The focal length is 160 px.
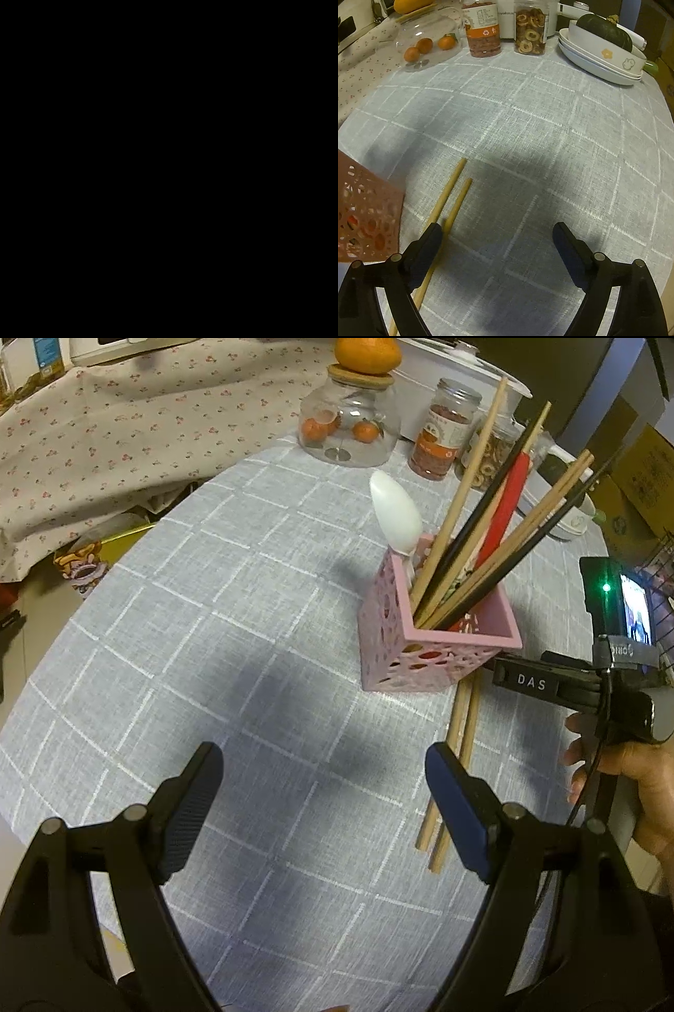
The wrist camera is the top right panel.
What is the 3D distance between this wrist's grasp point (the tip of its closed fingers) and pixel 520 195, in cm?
3.1

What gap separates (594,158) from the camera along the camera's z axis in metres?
0.14

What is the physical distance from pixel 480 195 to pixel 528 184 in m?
0.04

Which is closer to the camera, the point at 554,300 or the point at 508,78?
the point at 554,300

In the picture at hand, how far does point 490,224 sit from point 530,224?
31 mm

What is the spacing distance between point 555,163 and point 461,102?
0.415ft

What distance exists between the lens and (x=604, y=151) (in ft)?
0.47

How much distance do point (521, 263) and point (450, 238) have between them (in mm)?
59

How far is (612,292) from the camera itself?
0.08 metres

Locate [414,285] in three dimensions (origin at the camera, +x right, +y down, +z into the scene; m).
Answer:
(-0.047, 0.060, 0.055)

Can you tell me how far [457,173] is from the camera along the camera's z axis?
13.5 centimetres

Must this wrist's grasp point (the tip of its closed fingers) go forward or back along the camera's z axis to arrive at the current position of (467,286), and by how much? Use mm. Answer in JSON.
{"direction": "back", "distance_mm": 31}

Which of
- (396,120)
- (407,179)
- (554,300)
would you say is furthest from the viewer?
(396,120)

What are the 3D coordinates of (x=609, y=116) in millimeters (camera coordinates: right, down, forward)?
(130, -66, 163)

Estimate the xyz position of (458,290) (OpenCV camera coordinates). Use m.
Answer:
(-0.037, 0.095, 0.093)

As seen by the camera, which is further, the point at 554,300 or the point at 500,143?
the point at 500,143

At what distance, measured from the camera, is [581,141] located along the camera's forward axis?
0.15m

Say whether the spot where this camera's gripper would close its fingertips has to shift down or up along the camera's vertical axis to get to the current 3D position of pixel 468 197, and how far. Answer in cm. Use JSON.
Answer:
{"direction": "up", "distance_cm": 2.4}

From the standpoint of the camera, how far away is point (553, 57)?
0.22 m

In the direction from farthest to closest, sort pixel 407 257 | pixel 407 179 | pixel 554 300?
pixel 407 179 → pixel 554 300 → pixel 407 257

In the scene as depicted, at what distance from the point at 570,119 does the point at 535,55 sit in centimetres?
15.9

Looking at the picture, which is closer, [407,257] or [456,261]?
[407,257]

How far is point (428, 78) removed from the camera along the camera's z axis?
0.680 ft

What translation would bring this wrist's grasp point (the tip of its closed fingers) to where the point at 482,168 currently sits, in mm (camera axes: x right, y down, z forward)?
(-15, -47, 11)

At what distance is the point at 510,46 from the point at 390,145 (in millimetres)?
270

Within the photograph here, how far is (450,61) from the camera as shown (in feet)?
0.74

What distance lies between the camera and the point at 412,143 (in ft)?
0.50
